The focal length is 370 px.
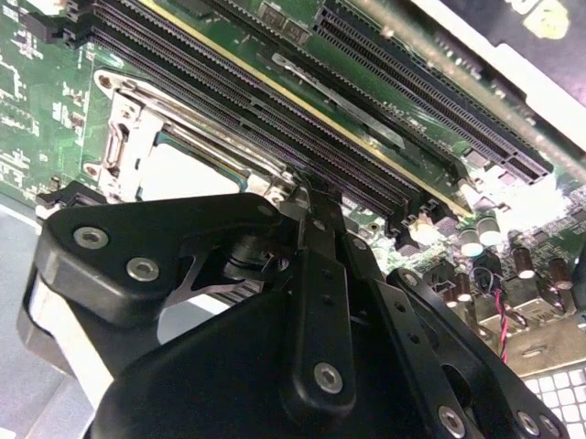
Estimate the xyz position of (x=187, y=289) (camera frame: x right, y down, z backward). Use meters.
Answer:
(-0.029, 0.020, -0.102)

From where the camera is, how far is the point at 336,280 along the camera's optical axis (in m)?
0.091

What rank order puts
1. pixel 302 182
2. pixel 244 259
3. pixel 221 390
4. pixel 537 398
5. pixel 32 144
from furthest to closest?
pixel 32 144
pixel 302 182
pixel 244 259
pixel 537 398
pixel 221 390

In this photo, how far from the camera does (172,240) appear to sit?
0.270 feet

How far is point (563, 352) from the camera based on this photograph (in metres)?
0.146

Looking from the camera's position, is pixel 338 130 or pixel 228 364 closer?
pixel 228 364

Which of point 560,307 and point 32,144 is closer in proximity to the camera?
point 560,307

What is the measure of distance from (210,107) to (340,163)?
0.053 metres

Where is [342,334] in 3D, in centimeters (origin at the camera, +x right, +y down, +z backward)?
(1.0, 2.4, -7.4)

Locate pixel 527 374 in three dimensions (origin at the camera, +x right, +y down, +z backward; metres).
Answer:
(0.101, 0.067, -0.154)

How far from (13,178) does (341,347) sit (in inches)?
8.45

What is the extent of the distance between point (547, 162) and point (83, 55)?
0.553ft

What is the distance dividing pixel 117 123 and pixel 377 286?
0.404ft

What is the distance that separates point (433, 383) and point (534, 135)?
48 mm

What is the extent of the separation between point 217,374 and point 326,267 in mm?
43

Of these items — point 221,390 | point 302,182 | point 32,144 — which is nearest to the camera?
point 221,390

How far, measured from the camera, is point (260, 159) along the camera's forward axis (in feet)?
0.487

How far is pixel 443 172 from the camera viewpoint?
0.406ft

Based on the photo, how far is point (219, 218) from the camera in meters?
0.100

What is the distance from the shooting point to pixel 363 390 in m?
0.071

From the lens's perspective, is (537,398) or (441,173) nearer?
(537,398)

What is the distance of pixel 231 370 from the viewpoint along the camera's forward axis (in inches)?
2.44

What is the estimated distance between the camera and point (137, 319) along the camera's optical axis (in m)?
0.068
